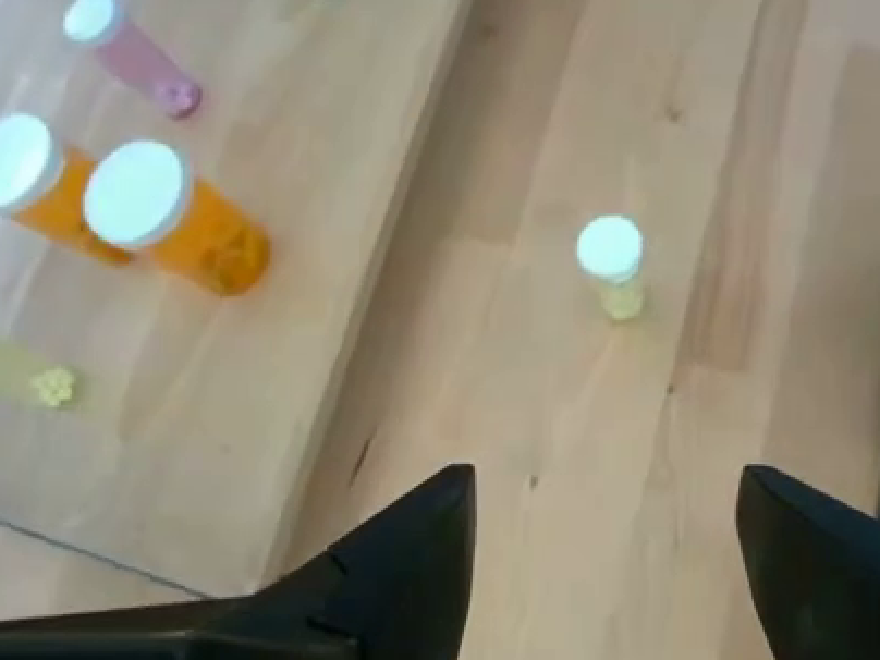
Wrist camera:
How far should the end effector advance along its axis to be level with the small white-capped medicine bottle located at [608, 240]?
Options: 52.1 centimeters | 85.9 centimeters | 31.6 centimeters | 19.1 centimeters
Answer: 19.1 centimeters
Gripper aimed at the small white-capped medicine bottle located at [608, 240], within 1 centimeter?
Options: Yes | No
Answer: No
